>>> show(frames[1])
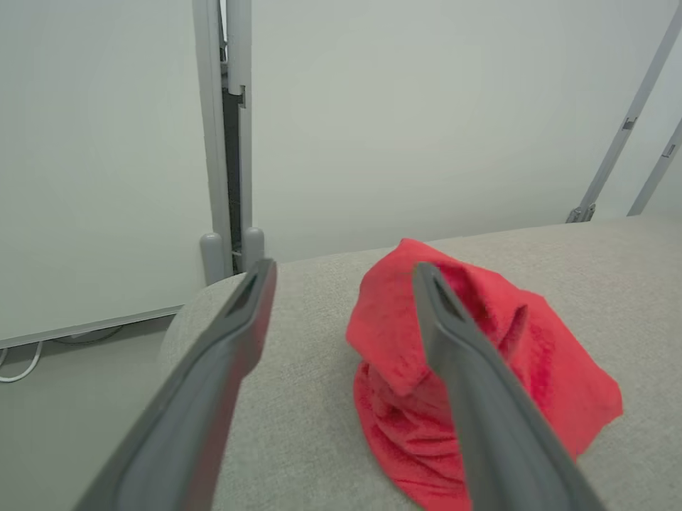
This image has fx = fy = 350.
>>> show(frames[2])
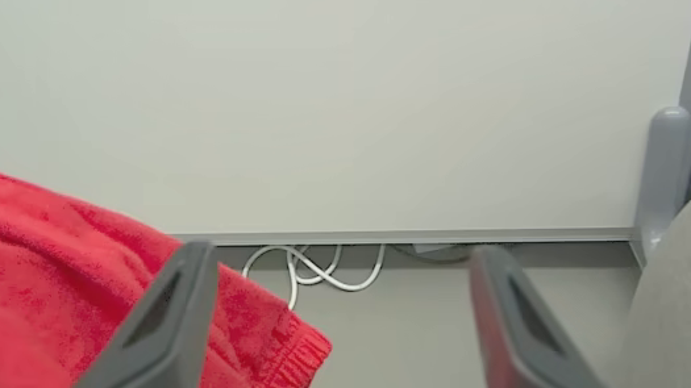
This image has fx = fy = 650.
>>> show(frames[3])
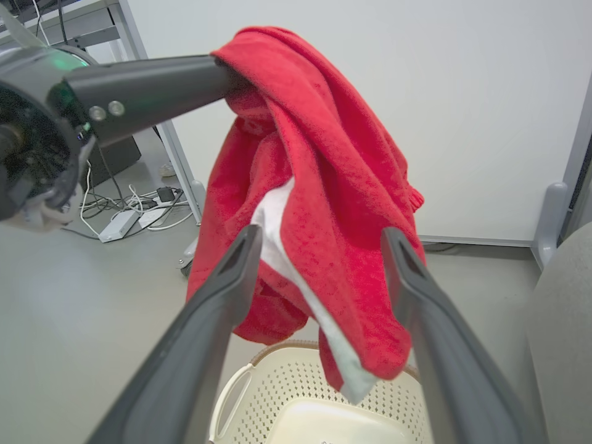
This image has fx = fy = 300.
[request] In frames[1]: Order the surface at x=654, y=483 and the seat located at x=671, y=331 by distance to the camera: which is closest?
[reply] The surface at x=654, y=483.
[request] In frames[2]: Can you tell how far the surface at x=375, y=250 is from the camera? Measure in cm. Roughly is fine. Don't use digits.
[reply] Ninety-four centimetres.
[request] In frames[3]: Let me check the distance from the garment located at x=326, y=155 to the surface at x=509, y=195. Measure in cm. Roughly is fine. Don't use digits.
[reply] Seventy-three centimetres.
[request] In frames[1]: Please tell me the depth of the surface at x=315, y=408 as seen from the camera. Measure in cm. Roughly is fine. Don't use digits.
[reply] Twenty-five centimetres.
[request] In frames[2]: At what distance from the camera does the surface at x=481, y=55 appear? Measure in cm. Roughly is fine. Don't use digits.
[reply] Seventy centimetres.
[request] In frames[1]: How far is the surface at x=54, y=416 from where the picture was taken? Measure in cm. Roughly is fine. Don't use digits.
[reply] Fifty-eight centimetres.
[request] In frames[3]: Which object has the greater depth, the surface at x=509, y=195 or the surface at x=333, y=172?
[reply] The surface at x=509, y=195.
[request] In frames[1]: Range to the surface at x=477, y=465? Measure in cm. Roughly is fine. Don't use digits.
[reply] Six centimetres.
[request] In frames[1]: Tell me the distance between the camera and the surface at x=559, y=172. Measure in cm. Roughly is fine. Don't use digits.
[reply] Ninety-seven centimetres.
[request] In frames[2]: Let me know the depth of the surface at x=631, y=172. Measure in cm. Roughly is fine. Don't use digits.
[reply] Seventy-six centimetres.
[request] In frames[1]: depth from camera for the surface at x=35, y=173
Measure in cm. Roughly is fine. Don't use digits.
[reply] Forty-nine centimetres.
